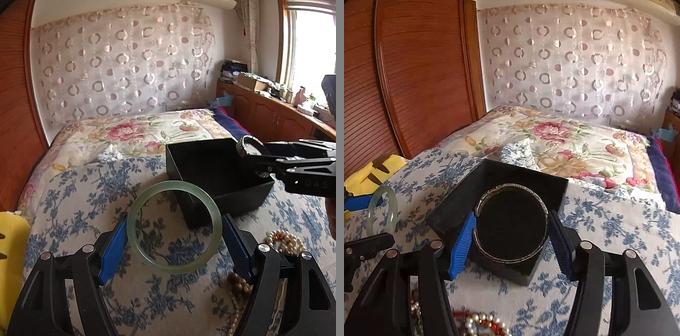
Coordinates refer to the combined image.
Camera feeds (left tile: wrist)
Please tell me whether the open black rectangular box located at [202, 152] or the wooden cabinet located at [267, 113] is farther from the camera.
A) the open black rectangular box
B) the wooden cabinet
B) the wooden cabinet
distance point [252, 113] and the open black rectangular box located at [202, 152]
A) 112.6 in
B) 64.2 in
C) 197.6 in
B) 64.2 in
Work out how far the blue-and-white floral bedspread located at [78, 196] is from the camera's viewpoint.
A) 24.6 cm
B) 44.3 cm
A) 24.6 cm
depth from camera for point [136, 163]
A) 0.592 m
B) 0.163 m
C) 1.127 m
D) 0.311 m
D) 0.311 m
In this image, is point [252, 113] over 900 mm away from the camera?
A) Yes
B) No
A) Yes
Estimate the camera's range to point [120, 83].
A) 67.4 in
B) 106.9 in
A) 67.4 in
